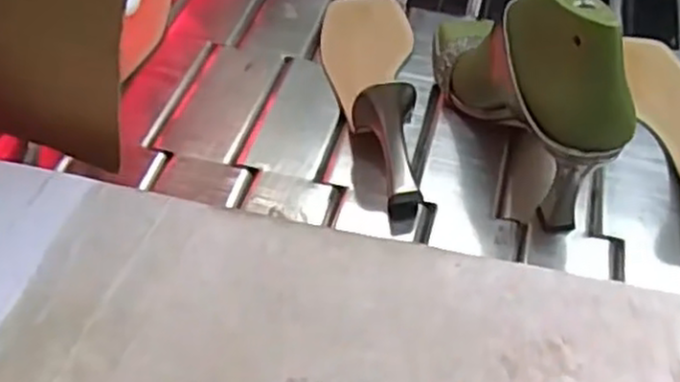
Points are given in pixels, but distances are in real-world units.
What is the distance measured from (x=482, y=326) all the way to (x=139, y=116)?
31.8 centimetres

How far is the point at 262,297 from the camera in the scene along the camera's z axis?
0.408 m

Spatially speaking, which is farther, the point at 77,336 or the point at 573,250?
the point at 573,250

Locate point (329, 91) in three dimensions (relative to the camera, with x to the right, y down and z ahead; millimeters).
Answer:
(-8, -79, 592)

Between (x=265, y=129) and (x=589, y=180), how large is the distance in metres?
0.241

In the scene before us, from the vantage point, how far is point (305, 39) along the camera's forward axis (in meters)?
0.636

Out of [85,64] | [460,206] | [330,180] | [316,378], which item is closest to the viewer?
[316,378]

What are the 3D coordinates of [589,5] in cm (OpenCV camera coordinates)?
(14.5, -10.8, 42.6)

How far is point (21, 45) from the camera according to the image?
440mm

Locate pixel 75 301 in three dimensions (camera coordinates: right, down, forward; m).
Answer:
(-0.139, 0.058, 0.409)

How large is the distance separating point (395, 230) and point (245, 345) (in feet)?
0.531

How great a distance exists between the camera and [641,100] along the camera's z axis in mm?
590

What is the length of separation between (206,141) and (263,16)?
15.7 centimetres

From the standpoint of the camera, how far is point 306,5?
26.38 inches

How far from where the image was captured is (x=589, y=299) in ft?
1.335

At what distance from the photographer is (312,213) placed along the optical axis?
51.3cm

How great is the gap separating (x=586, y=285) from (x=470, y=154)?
0.193 m

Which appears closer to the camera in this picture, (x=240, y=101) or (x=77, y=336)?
(x=77, y=336)

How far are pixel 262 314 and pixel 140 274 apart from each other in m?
0.074

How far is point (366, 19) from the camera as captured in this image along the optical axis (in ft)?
2.137

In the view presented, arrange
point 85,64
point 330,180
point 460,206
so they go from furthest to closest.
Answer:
point 460,206 > point 330,180 > point 85,64

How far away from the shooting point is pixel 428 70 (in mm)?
617

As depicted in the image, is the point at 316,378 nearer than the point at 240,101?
Yes
